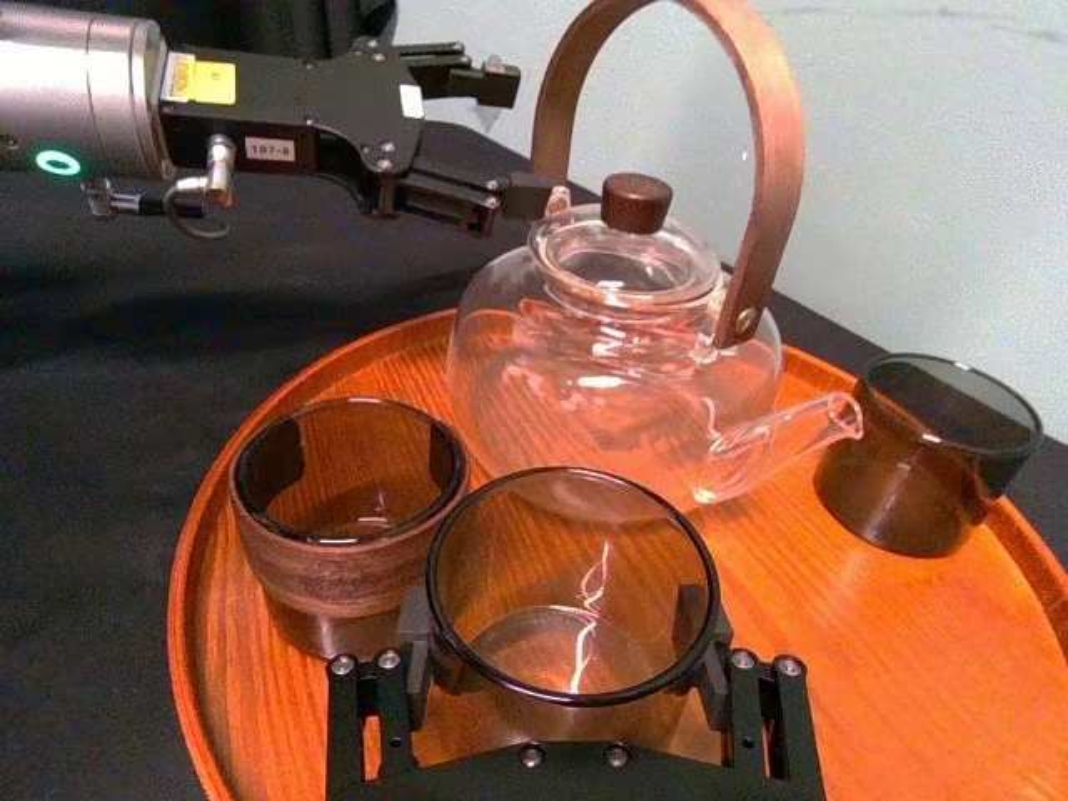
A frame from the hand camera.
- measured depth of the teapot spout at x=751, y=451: 237 millimetres
